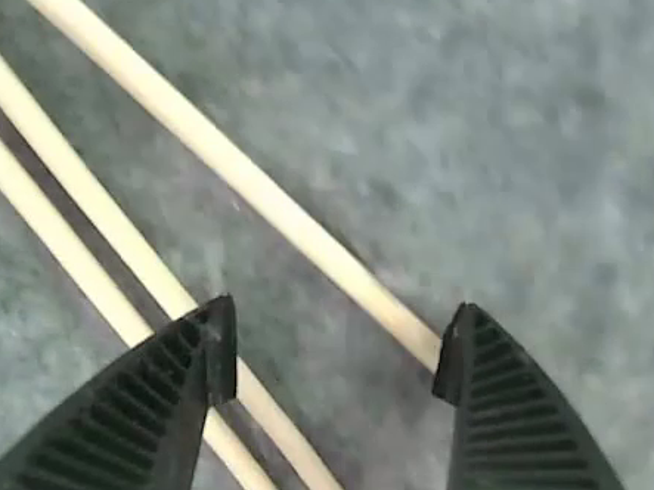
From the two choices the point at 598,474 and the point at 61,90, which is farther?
the point at 61,90

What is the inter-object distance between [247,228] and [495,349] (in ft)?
0.179

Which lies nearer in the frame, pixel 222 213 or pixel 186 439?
pixel 186 439

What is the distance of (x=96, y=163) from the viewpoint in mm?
133

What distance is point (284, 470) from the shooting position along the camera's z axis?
0.160 meters

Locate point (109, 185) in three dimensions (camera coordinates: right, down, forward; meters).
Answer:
(-0.045, -0.012, 0.135)

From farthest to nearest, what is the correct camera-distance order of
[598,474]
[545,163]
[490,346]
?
[545,163], [490,346], [598,474]

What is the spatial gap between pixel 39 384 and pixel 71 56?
0.237 feet

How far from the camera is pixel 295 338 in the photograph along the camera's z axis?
150mm

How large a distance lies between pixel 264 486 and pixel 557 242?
85mm

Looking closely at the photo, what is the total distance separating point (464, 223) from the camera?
0.145 metres

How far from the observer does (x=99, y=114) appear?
0.130m

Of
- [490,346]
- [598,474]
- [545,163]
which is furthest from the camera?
[545,163]

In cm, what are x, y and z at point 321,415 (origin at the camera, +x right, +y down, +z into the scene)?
(-0.2, 3.9, 15.7)

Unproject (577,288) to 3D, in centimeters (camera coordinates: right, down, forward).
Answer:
(5.4, 0.9, 15.3)

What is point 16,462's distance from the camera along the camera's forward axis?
8.6 centimetres

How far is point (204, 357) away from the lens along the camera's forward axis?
0.115 meters

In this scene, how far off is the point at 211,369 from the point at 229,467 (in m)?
0.047

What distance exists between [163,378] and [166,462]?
1.6cm

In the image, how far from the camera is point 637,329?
15.8 centimetres

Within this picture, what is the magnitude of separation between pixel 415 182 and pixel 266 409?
6.0 cm

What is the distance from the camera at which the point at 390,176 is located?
13.9 cm
